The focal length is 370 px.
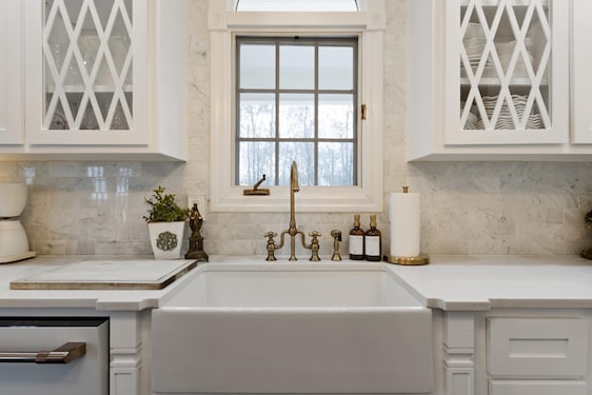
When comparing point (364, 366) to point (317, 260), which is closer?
point (364, 366)

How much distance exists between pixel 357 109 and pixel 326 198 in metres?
0.48

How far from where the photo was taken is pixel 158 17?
1.40 metres

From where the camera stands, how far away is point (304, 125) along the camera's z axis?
1.90 m

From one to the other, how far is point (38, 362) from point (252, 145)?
1225 millimetres

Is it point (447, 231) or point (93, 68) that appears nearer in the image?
point (93, 68)

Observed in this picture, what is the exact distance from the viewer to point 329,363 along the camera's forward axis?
1039 millimetres

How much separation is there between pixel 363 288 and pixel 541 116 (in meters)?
0.97

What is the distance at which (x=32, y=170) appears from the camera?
1.77 metres

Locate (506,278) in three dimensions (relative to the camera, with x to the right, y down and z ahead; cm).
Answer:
(74, 29, 132)

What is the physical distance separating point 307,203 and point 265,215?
204mm

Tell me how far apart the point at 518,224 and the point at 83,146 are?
6.33ft

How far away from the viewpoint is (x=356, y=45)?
1.86 metres

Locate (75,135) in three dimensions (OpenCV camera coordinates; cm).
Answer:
(-83, -23, 141)

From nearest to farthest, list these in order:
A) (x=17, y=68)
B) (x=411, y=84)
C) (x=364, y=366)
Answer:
(x=364, y=366)
(x=17, y=68)
(x=411, y=84)

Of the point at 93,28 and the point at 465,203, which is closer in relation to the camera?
the point at 93,28

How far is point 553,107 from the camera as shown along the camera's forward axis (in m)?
1.41

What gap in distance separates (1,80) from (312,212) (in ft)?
4.40

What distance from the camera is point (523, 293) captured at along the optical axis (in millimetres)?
1115

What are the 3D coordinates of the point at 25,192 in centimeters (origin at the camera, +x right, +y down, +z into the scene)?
(-123, -2, 171)

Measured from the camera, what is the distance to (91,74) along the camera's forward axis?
1.41 m

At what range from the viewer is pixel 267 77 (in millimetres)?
1884

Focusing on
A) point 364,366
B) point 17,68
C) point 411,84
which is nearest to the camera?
point 364,366
